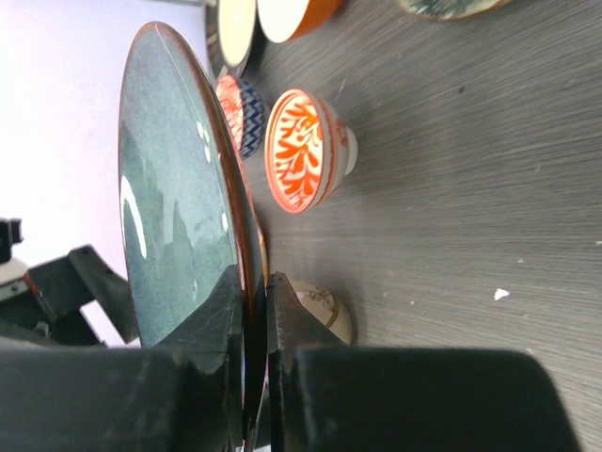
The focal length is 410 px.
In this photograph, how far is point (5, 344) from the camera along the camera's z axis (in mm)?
248

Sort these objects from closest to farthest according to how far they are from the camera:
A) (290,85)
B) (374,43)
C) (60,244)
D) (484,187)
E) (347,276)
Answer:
(484,187) < (374,43) < (347,276) < (290,85) < (60,244)

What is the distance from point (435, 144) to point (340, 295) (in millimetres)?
195

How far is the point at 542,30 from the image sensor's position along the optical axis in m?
0.24

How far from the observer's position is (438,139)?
307 millimetres

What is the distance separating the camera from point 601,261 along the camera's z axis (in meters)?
0.22

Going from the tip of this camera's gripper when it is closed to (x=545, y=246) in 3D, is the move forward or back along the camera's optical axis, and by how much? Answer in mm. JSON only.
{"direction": "forward", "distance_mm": 98}

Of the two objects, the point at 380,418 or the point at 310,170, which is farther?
the point at 310,170

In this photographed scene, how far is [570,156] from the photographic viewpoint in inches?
9.09

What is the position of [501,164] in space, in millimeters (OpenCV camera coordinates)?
(125, -38, 265)

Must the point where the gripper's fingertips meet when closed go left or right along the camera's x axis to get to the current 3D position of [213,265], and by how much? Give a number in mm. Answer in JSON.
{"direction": "left", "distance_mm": 25}

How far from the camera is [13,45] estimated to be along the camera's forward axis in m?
0.68

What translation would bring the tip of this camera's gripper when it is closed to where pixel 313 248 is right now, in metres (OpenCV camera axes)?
(0.030, 0.006, 0.332)

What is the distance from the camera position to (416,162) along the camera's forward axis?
0.33 meters

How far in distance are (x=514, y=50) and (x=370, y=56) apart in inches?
5.47

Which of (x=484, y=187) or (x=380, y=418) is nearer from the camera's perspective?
(x=380, y=418)

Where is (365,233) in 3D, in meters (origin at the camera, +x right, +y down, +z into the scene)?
(0.060, 0.007, 0.392)

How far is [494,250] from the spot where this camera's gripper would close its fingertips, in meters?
0.19

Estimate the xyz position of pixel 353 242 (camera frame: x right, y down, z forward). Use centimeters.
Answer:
(5.1, 1.6, 41.1)

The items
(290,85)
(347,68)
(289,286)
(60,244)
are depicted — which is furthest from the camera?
(60,244)

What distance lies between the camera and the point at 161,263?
229 millimetres

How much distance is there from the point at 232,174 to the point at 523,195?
0.20 m

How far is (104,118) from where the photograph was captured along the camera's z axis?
758mm

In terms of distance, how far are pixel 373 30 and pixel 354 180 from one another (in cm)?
13.2

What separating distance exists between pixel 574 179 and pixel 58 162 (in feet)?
2.55

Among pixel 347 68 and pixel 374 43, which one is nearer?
pixel 374 43

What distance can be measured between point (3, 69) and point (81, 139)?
172 millimetres
